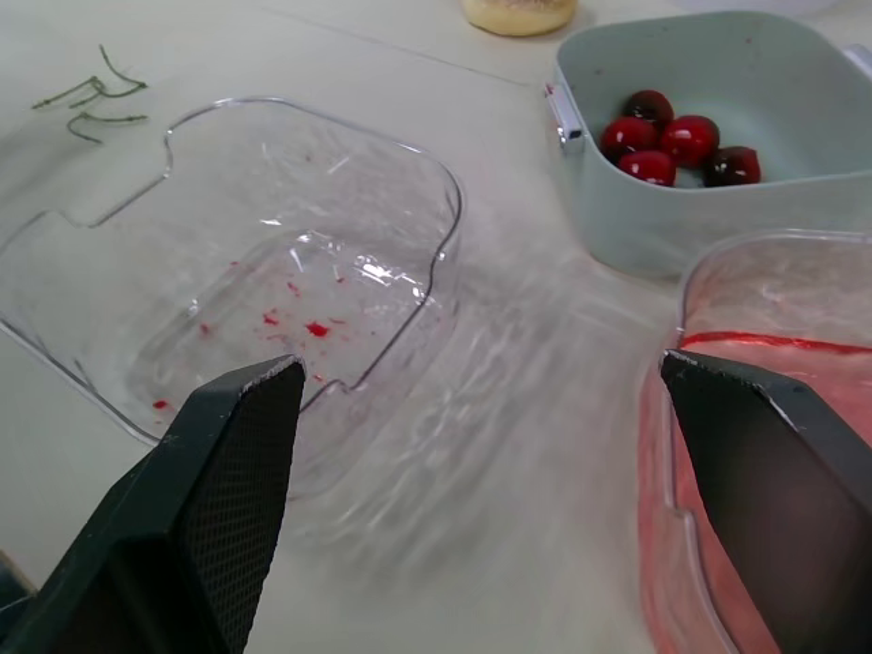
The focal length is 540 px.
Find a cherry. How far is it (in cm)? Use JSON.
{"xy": [691, 136], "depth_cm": 30.0}
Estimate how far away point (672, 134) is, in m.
0.304
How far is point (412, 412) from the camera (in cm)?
23.1
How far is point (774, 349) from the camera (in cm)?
21.8
